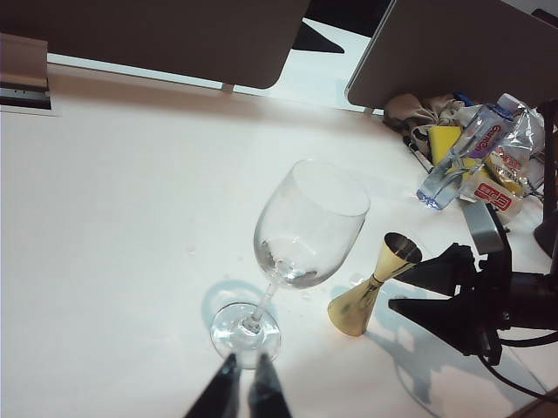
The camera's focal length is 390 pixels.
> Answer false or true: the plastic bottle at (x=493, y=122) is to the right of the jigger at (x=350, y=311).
true
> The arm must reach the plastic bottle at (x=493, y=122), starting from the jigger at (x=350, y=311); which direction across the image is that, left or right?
right
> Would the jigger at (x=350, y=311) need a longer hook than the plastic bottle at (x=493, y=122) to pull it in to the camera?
no
